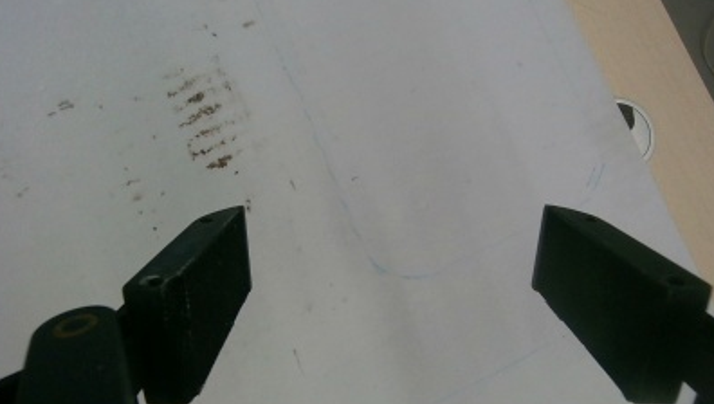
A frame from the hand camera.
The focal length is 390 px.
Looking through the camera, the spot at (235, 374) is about 9.1 inches away.
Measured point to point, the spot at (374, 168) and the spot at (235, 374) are 6.0 inches apart.
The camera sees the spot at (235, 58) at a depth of 10.1 inches.
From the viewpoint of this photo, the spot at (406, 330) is 9.6 inches away.
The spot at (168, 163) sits 9.6 inches from the camera.
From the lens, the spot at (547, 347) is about 9.9 inches away.
